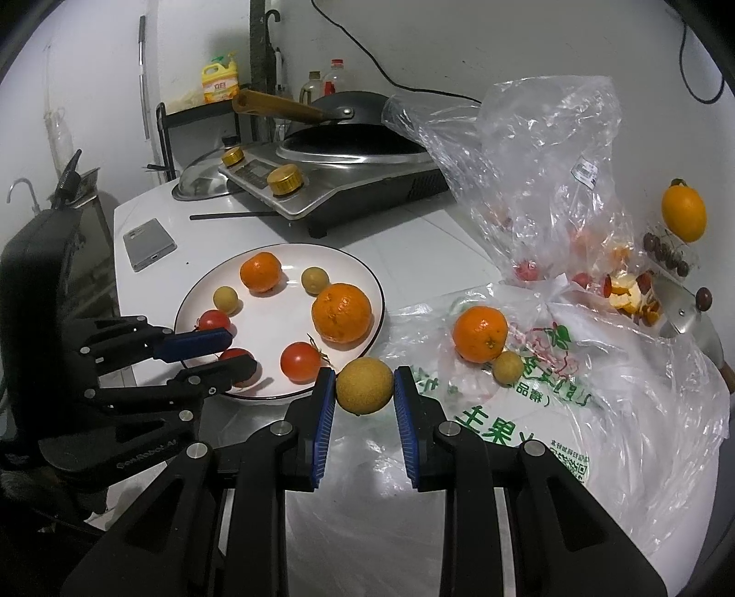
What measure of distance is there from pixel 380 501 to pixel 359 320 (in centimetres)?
12.3

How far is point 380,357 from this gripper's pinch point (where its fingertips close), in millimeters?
80

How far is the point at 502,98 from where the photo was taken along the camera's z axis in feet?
0.649

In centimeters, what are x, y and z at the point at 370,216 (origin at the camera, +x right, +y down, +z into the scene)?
(1.0, -12.4, 40.3)

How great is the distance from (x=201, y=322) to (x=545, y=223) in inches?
13.72

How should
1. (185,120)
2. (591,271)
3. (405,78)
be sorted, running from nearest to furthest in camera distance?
(591,271) < (405,78) < (185,120)

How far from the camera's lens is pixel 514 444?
0.162 meters

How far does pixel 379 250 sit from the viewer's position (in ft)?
1.102

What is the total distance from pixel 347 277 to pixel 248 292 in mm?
99

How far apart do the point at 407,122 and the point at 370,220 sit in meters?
0.175

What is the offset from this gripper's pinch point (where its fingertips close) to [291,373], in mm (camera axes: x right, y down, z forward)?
(-50, 13, 54)

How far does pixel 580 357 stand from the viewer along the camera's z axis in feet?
0.575

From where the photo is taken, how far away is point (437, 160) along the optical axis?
360 millimetres

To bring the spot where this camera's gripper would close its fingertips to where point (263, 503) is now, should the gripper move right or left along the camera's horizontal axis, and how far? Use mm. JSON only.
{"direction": "left", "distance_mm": 24}

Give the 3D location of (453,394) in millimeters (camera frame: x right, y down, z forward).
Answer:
(67, 70, 195)

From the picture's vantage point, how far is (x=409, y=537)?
120mm

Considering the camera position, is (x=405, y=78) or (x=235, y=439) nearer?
(x=235, y=439)

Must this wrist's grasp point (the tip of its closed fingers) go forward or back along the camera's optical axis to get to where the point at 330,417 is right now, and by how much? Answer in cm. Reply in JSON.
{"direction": "back", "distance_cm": 2.8}

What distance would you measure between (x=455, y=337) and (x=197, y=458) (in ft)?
0.621

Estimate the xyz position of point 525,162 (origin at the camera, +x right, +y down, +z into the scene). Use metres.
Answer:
(0.177, -0.150, 0.244)

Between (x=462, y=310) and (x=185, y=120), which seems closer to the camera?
(x=462, y=310)

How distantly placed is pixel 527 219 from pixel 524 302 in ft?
0.381

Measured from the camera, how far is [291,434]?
0.246ft

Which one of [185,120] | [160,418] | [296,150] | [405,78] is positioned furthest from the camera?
[185,120]

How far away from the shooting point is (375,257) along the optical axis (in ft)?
1.065

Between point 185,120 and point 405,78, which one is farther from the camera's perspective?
point 185,120

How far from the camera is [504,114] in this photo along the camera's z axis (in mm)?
218
